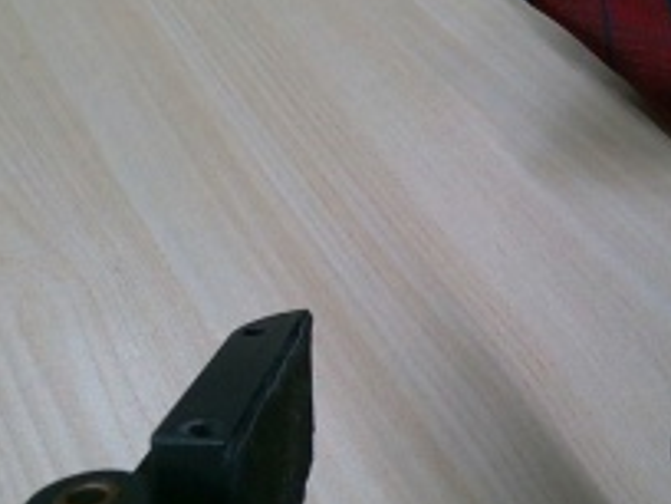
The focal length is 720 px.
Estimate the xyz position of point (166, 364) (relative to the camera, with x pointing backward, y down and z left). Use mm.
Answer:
(-174, 27, 39)

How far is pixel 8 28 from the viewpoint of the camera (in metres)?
0.235

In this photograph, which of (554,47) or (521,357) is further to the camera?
(554,47)

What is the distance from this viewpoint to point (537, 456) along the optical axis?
0.466 feet

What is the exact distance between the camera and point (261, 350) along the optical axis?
89mm

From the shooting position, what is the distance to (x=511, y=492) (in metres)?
0.140

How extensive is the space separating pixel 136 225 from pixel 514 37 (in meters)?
0.109

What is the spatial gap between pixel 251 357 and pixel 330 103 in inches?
4.62

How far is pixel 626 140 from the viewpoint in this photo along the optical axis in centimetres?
16.6

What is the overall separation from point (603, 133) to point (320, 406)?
93 mm

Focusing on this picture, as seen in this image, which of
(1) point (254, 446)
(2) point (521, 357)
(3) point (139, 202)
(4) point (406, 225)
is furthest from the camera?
(3) point (139, 202)

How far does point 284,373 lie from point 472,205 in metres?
0.095

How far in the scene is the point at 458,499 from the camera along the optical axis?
0.469 ft

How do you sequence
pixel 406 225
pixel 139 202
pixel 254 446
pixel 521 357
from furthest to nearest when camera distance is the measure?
pixel 139 202, pixel 406 225, pixel 521 357, pixel 254 446

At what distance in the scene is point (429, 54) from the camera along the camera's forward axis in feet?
0.625

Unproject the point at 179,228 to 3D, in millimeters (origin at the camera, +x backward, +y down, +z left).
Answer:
(-188, -5, 39)

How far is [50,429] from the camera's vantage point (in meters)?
0.175

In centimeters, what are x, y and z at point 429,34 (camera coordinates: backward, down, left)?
(-19.3, -5.7, -2.5)

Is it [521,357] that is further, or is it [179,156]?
[179,156]

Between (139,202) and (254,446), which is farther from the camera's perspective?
(139,202)

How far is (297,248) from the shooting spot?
177 millimetres

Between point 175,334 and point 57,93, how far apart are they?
87 mm

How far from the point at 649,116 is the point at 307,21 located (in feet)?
0.316
